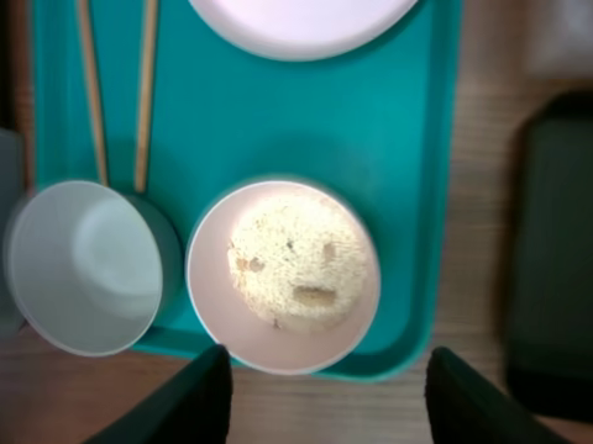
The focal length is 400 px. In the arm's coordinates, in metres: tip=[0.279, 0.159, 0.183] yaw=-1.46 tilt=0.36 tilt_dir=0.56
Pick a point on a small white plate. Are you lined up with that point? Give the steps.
Small white plate: pixel (285, 30)
Spot straight below the gripper: (367, 253)
Gap right in the picture ≈ -0.060 m
Gap up in the picture ≈ 0.144 m
Picture right, in the arm's axes = (cos(yaw), sin(yaw)) = (cos(-1.46), sin(-1.46)) = (0.111, -0.994)
Picture up, in the arm's axes = (-sin(yaw), cos(yaw)) = (0.994, 0.111)
Move = gap right × picture right + gap up × picture up = -0.060 × (0.111, -0.994) + 0.144 × (0.994, 0.111) = (0.136, 0.076) m
Goal = tip + move = (0.279, 0.159) + (0.136, 0.076) = (0.415, 0.235) m
Distance to move = √(0.136² + 0.076²) = 0.156 m
Lined up (within 0.02 m)? 0.156 ≥ 0.02, so no
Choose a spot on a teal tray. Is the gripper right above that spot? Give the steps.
Teal tray: pixel (337, 121)
Spot straight below the gripper: (367, 253)
Gap right in the picture ≈ -0.025 m
Gap up in the picture ≈ 0.082 m
Picture right, in the arm's axes = (cos(yaw), sin(yaw)) = (cos(-1.46), sin(-1.46)) = (0.111, -0.994)
Picture up, in the arm's axes = (-sin(yaw), cos(yaw)) = (0.994, 0.111)
Move = gap right × picture right + gap up × picture up = -0.025 × (0.111, -0.994) + 0.082 × (0.994, 0.111) = (0.079, 0.034) m
Goal = tip + move = (0.279, 0.159) + (0.079, 0.034) = (0.358, 0.193) m
Distance to move = √(0.079² + 0.034²) = 0.086 m
Lined up (within 0.02 m)? 0.086 ≥ 0.02, so no
